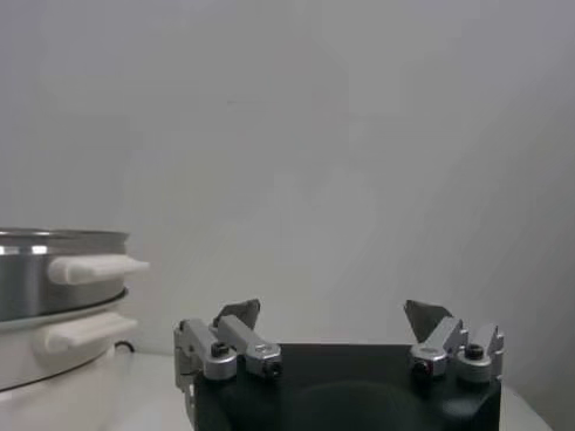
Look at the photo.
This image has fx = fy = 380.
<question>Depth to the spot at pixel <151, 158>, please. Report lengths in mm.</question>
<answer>Approximately 733 millimetres.</answer>
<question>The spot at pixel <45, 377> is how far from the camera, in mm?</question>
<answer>356 millimetres, roughly.</answer>
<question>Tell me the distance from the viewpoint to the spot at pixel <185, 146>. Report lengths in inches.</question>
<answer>Somewhere near 28.2 inches.</answer>
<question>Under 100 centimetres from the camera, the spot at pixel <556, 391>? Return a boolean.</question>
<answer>true</answer>
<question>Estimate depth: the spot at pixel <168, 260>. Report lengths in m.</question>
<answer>0.716 metres from the camera.</answer>
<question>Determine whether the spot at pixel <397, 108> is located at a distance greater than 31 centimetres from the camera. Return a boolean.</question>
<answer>true</answer>
